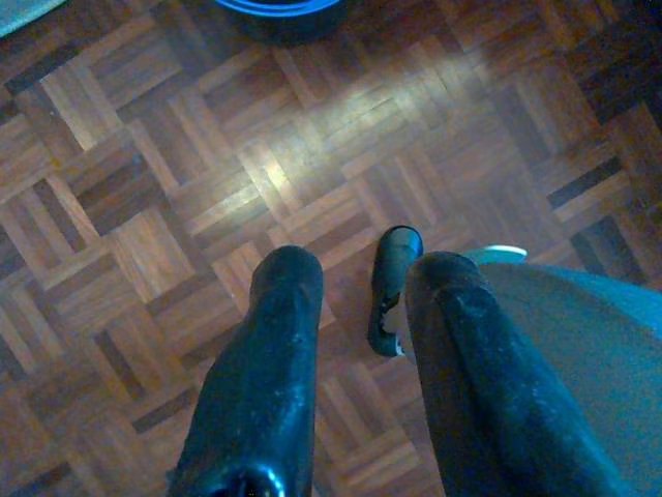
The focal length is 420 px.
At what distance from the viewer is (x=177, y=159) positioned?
25.86 inches

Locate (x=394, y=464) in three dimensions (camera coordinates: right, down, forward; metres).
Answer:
(0.099, 0.347, 0.678)

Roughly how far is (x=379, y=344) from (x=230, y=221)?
0.974ft

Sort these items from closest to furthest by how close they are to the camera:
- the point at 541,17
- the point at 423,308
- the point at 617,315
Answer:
the point at 423,308, the point at 617,315, the point at 541,17

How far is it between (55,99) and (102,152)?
0.109 metres

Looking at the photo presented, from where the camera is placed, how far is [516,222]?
0.637 m

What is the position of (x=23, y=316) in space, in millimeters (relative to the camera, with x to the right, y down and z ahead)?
(-511, 109, 687)

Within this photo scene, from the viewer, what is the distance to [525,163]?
2.074ft

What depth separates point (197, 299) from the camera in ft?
2.188

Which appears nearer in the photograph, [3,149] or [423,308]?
[423,308]

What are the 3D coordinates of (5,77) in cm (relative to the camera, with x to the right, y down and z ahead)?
(-51.4, -27.2, 65.4)

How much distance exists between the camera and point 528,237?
25.20 inches

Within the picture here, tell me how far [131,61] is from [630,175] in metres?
0.783

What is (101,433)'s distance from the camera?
69.6 cm

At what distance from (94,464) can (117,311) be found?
265 mm

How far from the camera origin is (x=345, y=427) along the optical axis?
2.223 feet

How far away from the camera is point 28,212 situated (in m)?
0.674

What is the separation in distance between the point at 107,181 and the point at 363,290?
0.442 meters

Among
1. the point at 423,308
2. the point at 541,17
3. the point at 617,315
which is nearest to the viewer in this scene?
the point at 423,308

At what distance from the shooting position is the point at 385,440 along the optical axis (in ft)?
2.218

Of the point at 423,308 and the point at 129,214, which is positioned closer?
the point at 423,308

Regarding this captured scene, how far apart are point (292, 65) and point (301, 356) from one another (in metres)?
0.649

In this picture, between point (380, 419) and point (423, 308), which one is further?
point (380, 419)
